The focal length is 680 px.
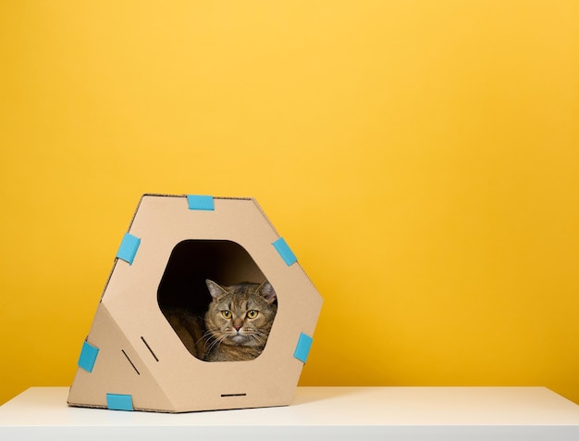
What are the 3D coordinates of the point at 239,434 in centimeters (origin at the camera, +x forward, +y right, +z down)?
(115, -9, 36)

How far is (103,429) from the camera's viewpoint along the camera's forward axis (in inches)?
44.6

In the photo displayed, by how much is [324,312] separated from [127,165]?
0.62m

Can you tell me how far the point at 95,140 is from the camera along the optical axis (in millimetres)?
1713

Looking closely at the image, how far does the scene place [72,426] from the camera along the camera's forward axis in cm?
114

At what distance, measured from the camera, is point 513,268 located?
69.3 inches

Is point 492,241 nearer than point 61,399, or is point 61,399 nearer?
point 61,399

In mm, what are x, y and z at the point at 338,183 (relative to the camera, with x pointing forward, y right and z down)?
(1753, 125, -94)

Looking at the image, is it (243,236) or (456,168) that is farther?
(456,168)

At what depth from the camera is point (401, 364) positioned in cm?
176

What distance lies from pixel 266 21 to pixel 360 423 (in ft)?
3.44

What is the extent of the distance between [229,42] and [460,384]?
1.06m

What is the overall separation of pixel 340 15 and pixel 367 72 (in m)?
0.17

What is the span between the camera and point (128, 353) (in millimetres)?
1228

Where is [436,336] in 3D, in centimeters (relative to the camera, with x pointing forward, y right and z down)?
(176, 38, 30)

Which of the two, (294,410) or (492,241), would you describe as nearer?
(294,410)

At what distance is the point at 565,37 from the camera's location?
178cm

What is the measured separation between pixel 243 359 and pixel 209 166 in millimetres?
530

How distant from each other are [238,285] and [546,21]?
41.7 inches

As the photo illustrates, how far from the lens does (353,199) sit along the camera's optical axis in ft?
5.75

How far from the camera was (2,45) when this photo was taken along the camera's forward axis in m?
1.70
